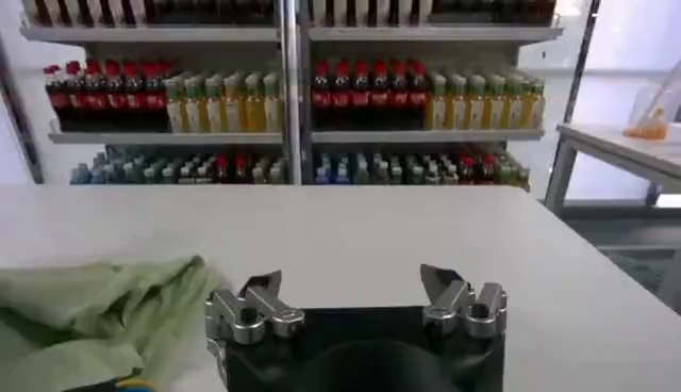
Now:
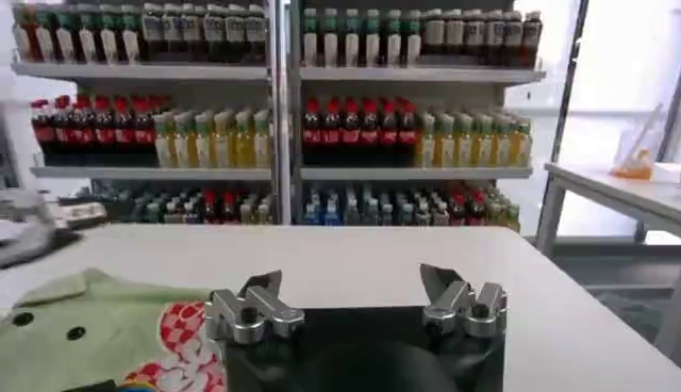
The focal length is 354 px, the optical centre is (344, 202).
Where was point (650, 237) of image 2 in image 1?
[662, 199]
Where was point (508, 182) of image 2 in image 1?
[518, 144]
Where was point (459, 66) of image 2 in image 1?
[472, 24]
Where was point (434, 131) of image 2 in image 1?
[445, 93]
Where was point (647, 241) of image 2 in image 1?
[659, 204]
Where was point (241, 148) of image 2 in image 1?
[251, 112]
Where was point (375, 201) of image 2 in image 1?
[385, 164]
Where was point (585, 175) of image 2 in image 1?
[598, 136]
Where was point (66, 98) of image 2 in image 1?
[76, 63]
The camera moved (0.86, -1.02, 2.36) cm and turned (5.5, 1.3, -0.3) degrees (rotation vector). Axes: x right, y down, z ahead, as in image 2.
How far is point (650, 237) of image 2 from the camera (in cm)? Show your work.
Same point in image 1: (662, 199)
Lens distortion: small
Corrected for the turn = (662, 199) rotated by (-5.5, -1.3, 0.3) degrees = (649, 234)
Parallax in y = 234 - 237 = -3 px, too small to triangulate
Estimated depth ≈ 222.0 cm
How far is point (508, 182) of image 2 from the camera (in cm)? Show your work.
Same point in image 1: (518, 144)
Lens distortion: small
Corrected for the turn = (518, 144) rotated by (-5.5, -1.3, 0.3) degrees = (507, 180)
Parallax in y = 180 - 182 = -2 px, too small to triangulate
Estimated depth ≈ 189.9 cm
